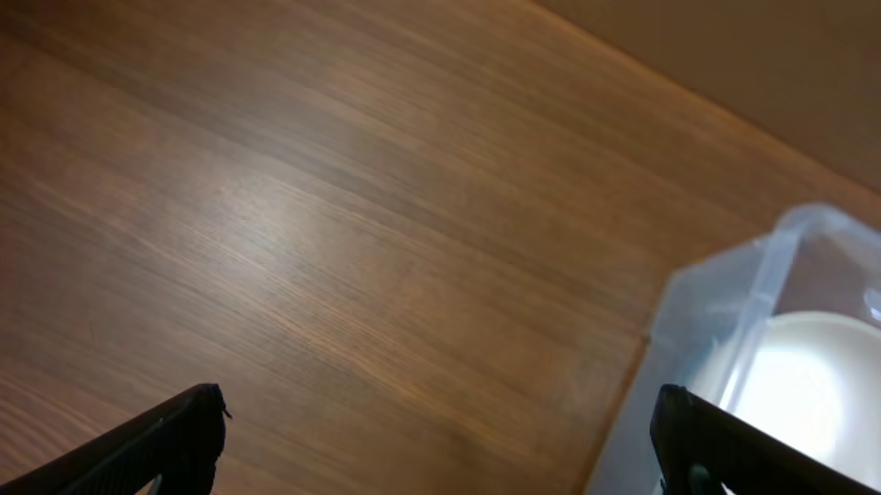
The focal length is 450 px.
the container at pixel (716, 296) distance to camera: 30.4 centimetres
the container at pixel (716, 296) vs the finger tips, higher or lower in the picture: higher
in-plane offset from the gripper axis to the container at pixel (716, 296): 18.9 centimetres right and 9.1 centimetres down
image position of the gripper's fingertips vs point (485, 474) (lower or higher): higher
